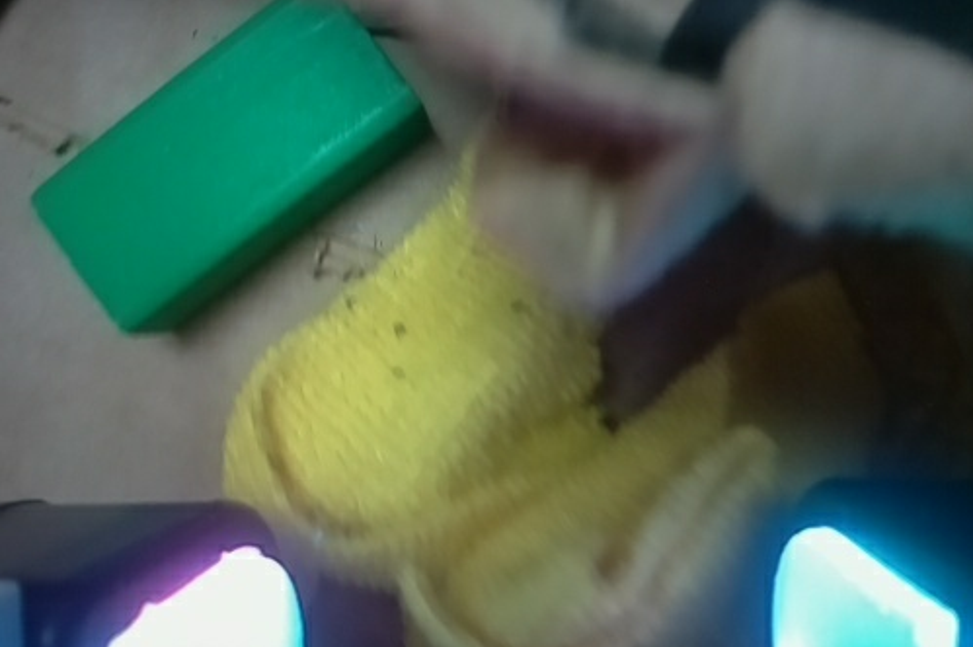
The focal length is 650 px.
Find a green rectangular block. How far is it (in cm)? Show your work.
Pixel: (293, 110)
Edge pixels: (81, 274), (377, 48)
Apparent size = sqrt((377 - 81)^2 + (274 - 48)^2) = 372 px
Physical size ≈ 5.9 cm
Depth = focal length * physical size / apparent size = 650 * 5.9 / 372 = 10.3 cm
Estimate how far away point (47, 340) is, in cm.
11.3
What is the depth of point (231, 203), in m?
0.10
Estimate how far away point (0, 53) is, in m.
0.11
